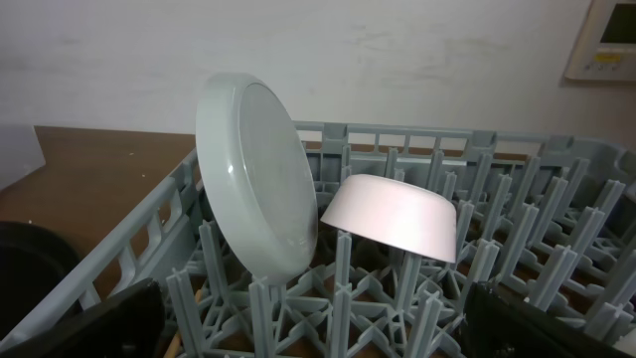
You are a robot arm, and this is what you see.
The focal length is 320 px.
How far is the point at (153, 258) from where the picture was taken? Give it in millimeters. 244 mm
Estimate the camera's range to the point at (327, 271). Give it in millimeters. 293 mm
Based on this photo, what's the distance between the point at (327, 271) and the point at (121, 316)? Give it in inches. 9.1 in
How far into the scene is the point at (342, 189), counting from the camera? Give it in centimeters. 26.2 cm
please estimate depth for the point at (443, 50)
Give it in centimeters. 51.6 cm
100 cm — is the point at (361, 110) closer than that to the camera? yes
